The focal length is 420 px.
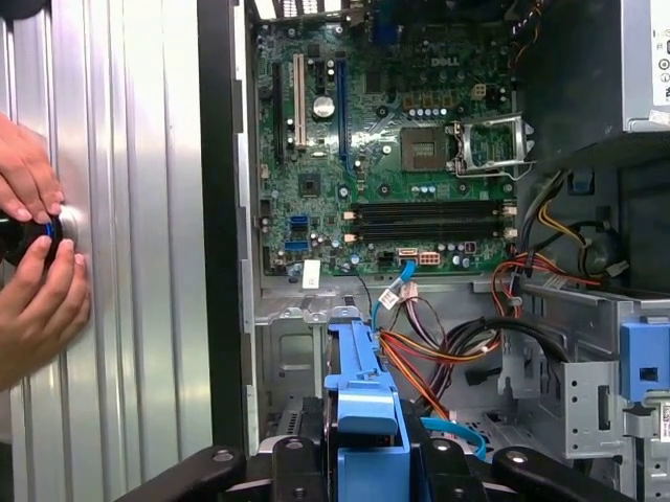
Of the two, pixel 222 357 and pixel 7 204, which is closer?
pixel 222 357

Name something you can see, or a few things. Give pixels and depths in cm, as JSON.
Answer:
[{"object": "disk", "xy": [361, 388], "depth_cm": 13.2}]

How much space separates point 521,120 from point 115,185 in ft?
1.309

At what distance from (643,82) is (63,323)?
50.3cm

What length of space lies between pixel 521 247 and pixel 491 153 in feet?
0.310

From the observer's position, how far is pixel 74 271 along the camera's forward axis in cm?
40.1

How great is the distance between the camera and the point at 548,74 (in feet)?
1.123

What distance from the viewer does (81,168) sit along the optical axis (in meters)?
0.418

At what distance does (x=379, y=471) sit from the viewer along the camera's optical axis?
116 millimetres

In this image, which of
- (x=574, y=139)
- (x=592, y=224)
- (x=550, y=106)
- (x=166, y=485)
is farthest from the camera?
(x=592, y=224)

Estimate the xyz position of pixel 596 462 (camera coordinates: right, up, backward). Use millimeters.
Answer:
(174, -138, -273)

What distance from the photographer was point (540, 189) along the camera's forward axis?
1.334 feet

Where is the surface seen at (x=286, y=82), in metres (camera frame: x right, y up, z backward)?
(-0.047, 0.167, -0.394)

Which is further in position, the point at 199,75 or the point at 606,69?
the point at 606,69

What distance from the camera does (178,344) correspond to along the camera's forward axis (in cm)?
42.3

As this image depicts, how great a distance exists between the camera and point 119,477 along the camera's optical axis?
0.425 m

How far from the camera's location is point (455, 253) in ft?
1.307

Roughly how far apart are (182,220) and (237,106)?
0.206m
